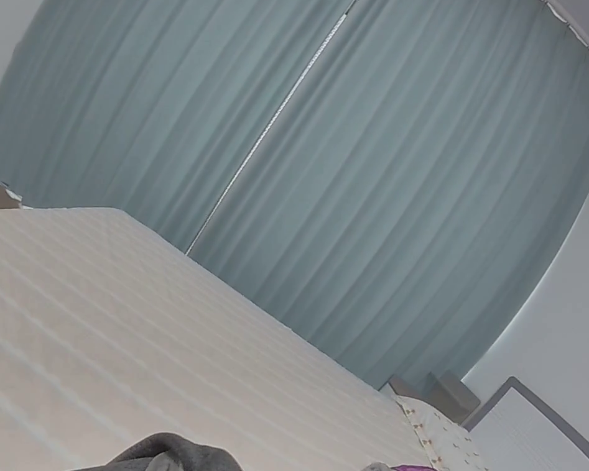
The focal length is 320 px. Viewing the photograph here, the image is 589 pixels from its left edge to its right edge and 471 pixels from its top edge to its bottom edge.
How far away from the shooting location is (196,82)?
1.534 m

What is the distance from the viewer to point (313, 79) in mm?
1578

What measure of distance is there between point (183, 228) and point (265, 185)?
46.8cm

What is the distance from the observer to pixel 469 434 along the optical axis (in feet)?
4.480

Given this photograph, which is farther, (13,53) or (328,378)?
(13,53)

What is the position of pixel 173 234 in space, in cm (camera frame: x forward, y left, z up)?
(157.2, 61.0, 1.6)

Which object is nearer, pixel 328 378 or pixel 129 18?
pixel 328 378

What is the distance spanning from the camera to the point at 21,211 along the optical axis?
0.635 meters

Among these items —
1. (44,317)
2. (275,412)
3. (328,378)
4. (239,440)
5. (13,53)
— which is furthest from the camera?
(13,53)

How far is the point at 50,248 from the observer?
1.909 ft

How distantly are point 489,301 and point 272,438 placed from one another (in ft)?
5.446

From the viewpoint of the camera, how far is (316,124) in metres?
1.594

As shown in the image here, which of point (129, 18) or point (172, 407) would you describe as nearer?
point (172, 407)

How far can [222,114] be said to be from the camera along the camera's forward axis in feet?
5.098

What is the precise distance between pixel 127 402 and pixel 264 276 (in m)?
1.263

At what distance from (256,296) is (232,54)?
123.6 cm

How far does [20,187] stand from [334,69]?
186.5cm

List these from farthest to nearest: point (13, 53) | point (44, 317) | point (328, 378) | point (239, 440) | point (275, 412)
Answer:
point (13, 53) → point (328, 378) → point (275, 412) → point (239, 440) → point (44, 317)

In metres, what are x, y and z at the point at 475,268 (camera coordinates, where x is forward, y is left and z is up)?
(1.719, -0.984, -0.143)

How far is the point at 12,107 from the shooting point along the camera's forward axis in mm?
1431

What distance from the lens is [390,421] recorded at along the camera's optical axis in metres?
1.110

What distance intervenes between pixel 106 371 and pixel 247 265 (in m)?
1.231

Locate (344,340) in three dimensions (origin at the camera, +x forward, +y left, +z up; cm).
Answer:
(168.3, -27.8, -54.2)
